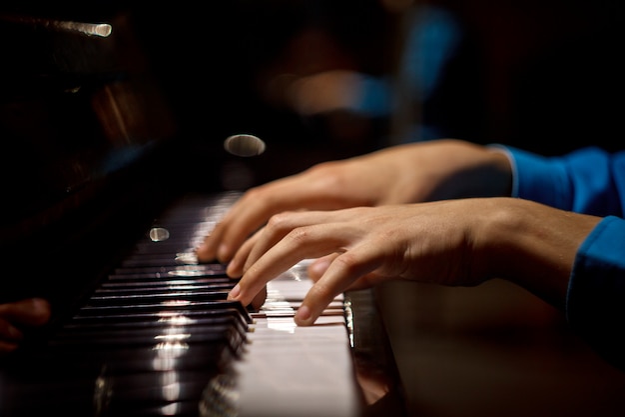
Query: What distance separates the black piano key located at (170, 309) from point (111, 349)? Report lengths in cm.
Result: 5.0 cm
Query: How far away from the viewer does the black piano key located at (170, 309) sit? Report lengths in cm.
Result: 52.2 cm
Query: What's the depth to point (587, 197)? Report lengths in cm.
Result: 76.4 cm
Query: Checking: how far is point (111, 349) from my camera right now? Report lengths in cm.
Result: 48.0 cm
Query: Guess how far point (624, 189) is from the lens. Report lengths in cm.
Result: 76.0 cm
